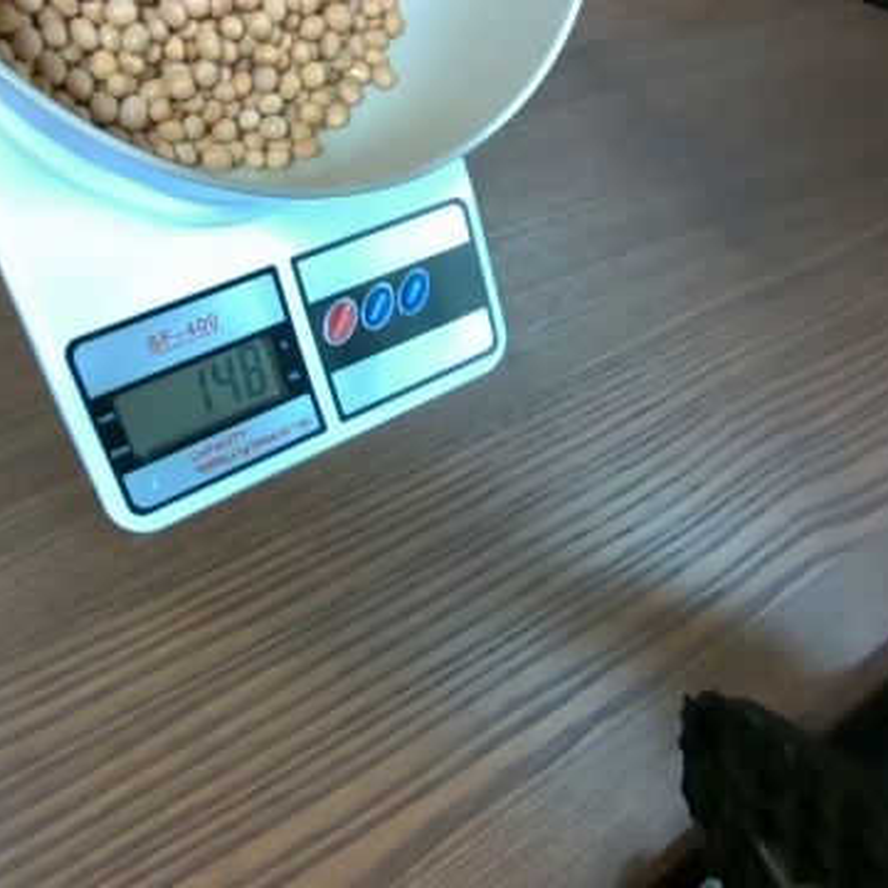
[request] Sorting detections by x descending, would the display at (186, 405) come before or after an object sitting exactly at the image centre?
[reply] after
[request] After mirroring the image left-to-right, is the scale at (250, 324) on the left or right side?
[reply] right
